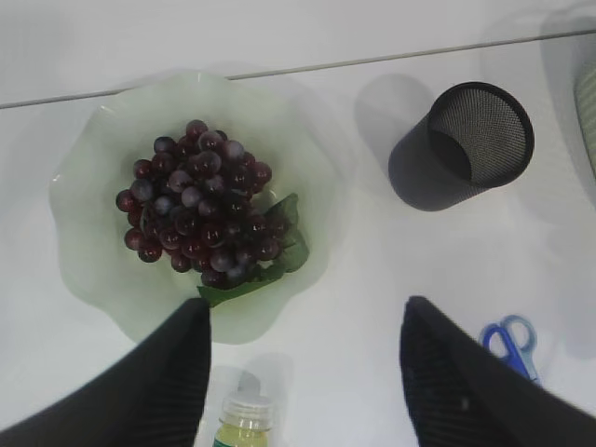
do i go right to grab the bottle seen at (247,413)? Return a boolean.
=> false
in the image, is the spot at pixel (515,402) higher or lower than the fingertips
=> The spot at pixel (515,402) is lower in the image.
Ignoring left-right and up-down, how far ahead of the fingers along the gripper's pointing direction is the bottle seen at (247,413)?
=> About 162mm, forward only.
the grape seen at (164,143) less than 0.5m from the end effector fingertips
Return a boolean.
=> true
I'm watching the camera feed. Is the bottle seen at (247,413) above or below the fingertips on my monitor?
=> The bottle seen at (247,413) appears below the fingertips in the photo.
